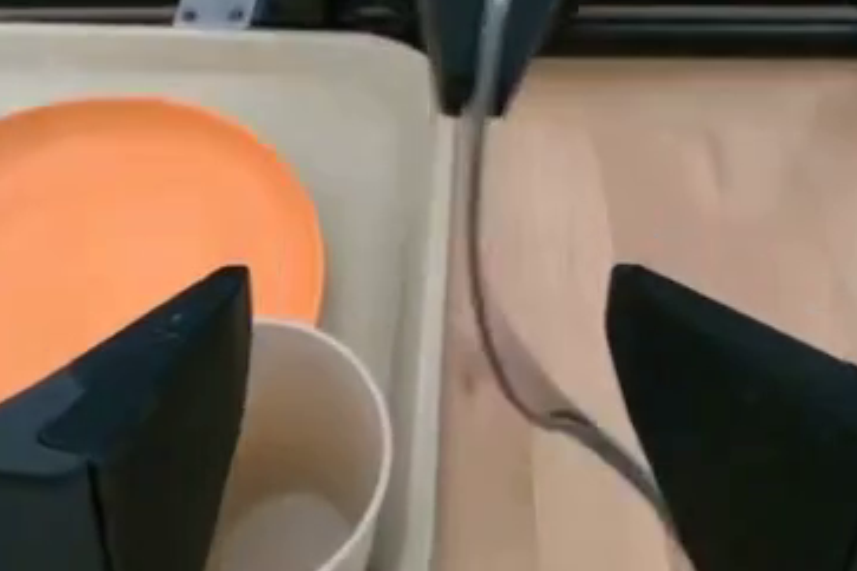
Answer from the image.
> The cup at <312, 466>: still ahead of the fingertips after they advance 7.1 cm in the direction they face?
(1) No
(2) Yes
2
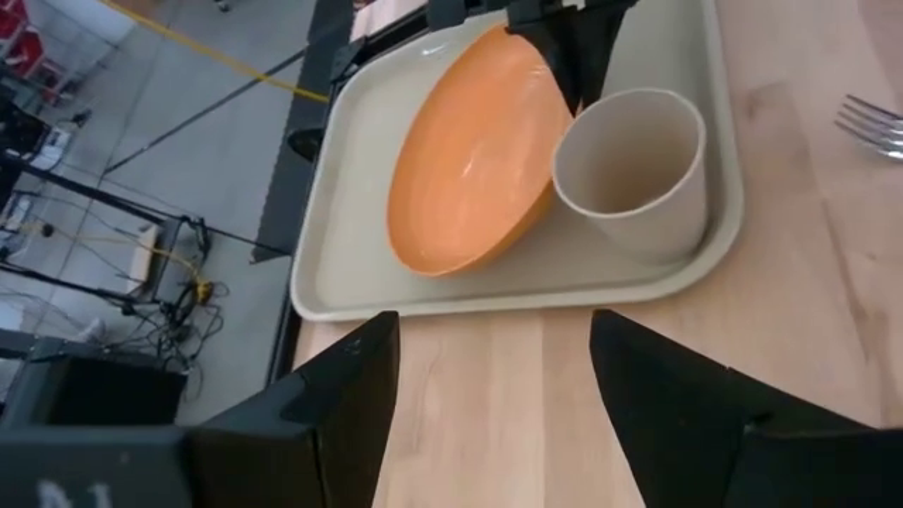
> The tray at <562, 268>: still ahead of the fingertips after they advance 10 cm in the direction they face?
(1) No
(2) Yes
2
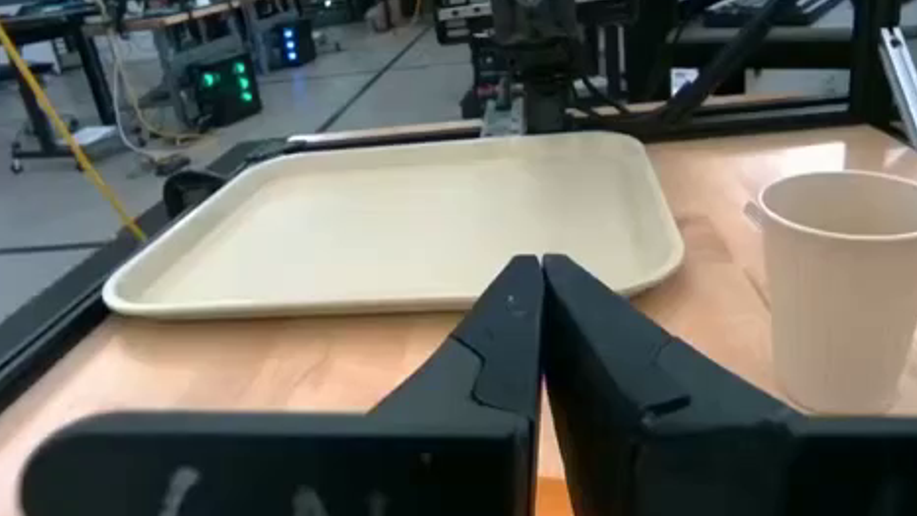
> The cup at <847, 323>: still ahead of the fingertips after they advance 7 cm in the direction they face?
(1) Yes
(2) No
1
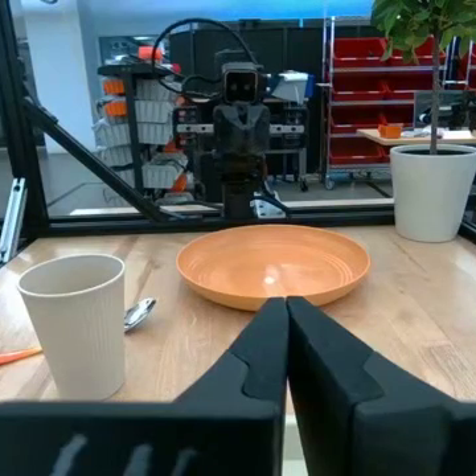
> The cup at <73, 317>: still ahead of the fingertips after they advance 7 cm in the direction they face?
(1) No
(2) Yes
2
